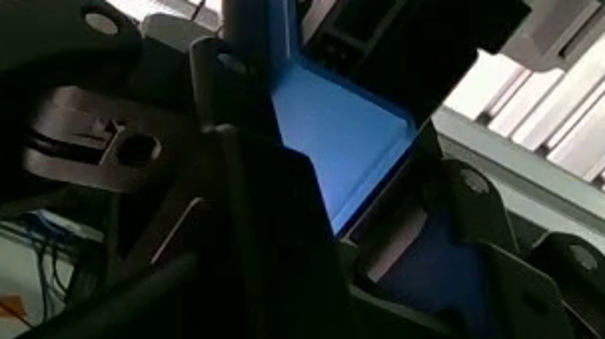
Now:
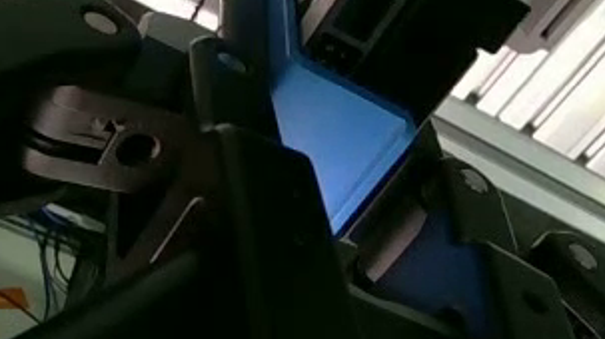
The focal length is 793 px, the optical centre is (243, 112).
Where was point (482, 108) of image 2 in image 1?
[494, 129]
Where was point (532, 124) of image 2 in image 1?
[546, 145]
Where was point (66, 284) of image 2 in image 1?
[64, 293]
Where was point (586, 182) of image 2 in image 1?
[602, 204]
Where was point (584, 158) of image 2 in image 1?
[600, 180]
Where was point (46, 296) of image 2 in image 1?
[44, 304]
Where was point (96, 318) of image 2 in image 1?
on the gripper
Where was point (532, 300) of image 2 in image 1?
on the gripper
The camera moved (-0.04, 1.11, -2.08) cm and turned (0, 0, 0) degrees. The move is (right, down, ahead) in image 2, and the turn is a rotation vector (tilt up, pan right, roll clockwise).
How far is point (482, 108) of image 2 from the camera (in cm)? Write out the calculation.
Same point in image 1: (494, 129)
Lens distortion: small
With the camera's turn undone = (494, 129) rotated by (0, 0, 0) degrees = (494, 129)
Disparity in y = 129 − 108 = 21 px
Pixels from centre = 129 − 112 = 17 px
Depth = (focal length × move down − pixels from centre × move ahead) / disparity = (793 × 1.11 − 17 × (-2.08)) / 21 = (880.23 − (-35.36)) / 21 = 915.59 / 21 = 43.6 cm
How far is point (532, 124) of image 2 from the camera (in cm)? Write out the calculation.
Same point in image 1: (546, 145)
Lens distortion: small
With the camera's turn undone = (546, 145) rotated by (0, 0, 0) degrees = (546, 145)
Disparity in y = 145 − 124 = 21 px
Pixels from centre = 145 − 112 = 33 px
Depth = (focal length × move down − pixels from centre × move ahead) / disparity = (793 × 1.11 − 33 × (-2.08)) / 21 = (880.23 − (-68.64)) / 21 = 948.87 / 21 = 45.2 cm
